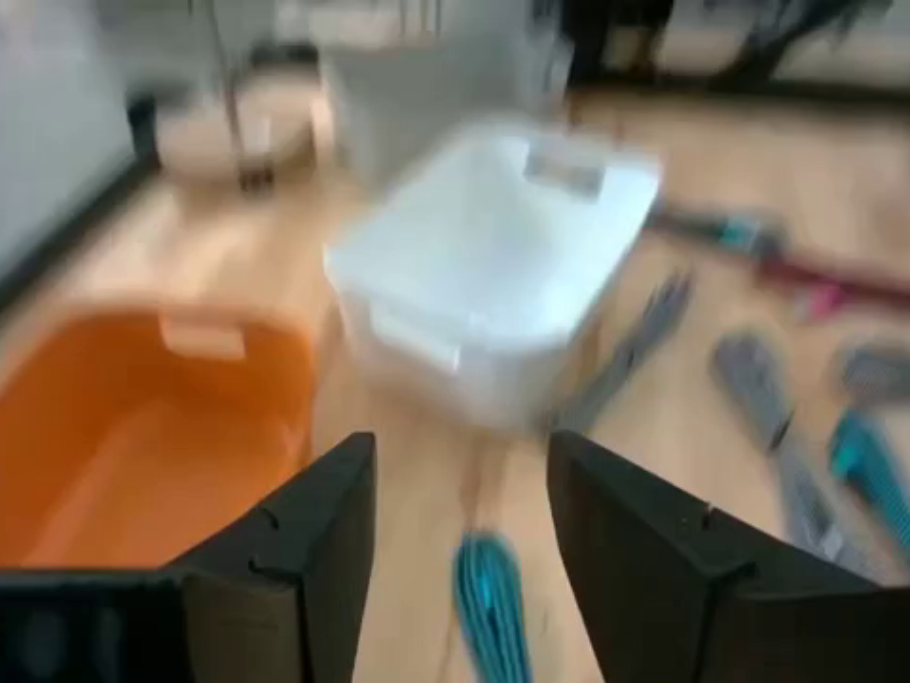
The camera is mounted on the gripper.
> Taking the white bin located at [473, 268] as the fixed target, in which direction, right or left, must the orange bin located at [137, 437] travel within the frame?
right
> Considering only width, is the white bin located at [473, 268] too wide to pass between fingers opened to 2 in? True or false?
true
> Answer down or up: on screen, which way is the white bin located at [473, 268] from the orange bin located at [137, 437]?
up
